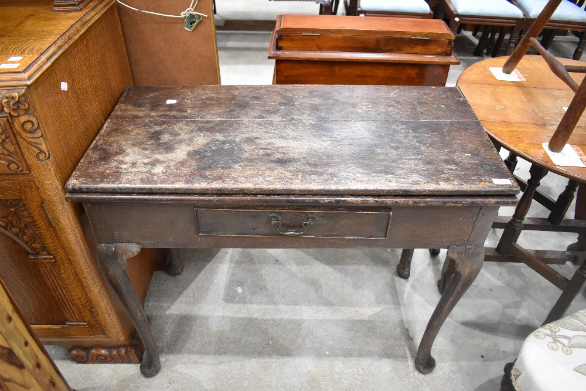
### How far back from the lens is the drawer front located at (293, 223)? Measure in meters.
1.12 m

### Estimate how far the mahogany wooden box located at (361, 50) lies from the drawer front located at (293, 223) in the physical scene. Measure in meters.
0.87 m

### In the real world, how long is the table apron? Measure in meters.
0.79 m

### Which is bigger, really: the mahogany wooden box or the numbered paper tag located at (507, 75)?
the mahogany wooden box

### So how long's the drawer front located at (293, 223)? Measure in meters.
0.38 m

